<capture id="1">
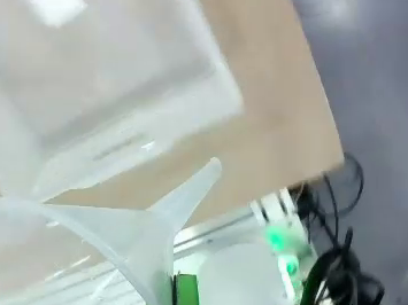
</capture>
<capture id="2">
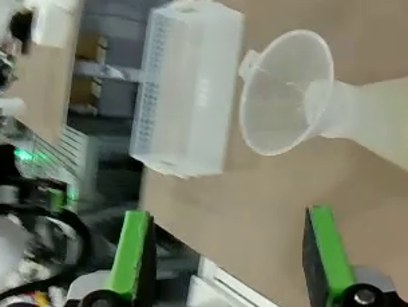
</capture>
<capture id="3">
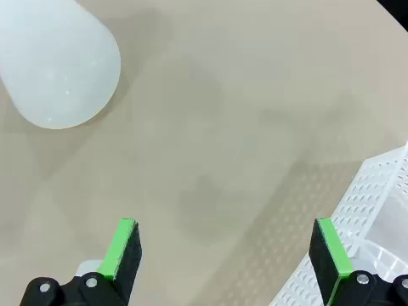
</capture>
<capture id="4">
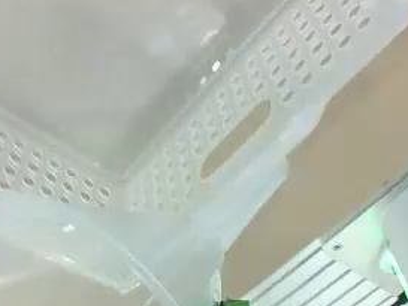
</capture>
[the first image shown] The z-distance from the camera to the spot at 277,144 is 40 cm.
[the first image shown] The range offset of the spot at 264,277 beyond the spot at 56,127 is 18 cm.
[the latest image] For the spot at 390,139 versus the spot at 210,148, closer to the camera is the spot at 210,148.
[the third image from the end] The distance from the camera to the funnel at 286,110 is 40 cm.
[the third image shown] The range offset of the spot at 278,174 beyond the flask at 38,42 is 12 cm.
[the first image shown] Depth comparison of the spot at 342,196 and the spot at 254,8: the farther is the spot at 342,196.
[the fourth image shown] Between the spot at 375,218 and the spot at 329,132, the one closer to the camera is the spot at 329,132.
